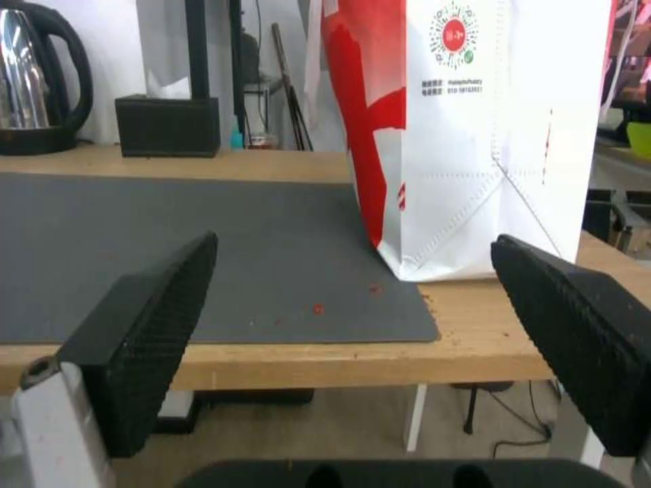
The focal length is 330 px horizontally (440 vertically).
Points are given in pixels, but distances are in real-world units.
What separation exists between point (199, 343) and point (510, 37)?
334 millimetres

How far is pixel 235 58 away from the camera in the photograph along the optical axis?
1.339m

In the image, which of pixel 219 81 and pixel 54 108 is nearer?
pixel 54 108

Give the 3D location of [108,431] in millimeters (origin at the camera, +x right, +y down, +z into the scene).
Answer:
(-48, 31, 71)

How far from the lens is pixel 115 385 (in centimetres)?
6.8

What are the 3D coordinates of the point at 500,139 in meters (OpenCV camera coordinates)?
(0.163, -0.074, 0.312)

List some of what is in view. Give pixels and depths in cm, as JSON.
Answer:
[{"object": "bag", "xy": [489, 136], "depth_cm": 31.1}, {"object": "desk", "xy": [475, 340], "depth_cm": 28.7}]

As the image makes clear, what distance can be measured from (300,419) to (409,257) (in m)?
1.056

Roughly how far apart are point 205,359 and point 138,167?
1.768 feet

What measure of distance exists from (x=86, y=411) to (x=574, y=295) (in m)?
0.115

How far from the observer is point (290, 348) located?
0.880 feet

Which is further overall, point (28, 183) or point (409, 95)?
point (28, 183)

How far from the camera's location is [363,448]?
1188 mm

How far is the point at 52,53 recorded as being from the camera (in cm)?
70.7

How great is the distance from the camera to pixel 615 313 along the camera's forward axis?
77mm

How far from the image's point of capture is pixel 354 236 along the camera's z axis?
0.445m

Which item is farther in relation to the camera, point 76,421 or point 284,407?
point 284,407

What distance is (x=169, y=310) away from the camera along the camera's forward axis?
0.288 feet
